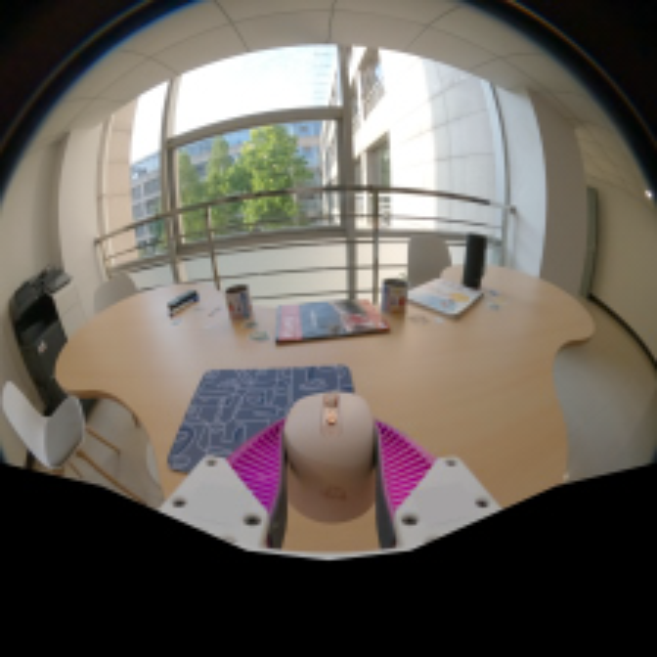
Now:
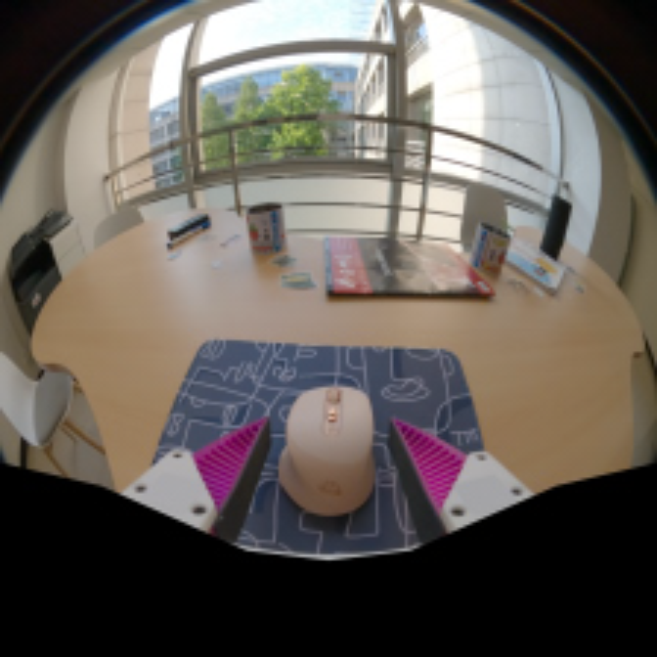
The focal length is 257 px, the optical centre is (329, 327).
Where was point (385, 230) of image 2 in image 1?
[345, 288]
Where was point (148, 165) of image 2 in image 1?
[134, 235]
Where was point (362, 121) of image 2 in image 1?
[316, 192]
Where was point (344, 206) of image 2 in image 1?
[307, 272]
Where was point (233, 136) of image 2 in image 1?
[208, 211]
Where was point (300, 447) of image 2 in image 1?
moved
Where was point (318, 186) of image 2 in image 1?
[283, 255]
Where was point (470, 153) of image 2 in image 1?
[415, 205]
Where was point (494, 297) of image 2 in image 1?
[391, 331]
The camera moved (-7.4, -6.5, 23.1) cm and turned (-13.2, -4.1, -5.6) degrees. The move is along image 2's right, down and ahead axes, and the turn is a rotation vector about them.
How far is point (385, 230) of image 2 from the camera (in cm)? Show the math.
In image 1: (345, 288)
Lens distortion: too large to triangulate
Depth ≈ 176.3 cm
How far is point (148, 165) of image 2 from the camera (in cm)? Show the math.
In image 1: (134, 235)
Lens distortion: too large to triangulate
Depth ≈ 139.7 cm
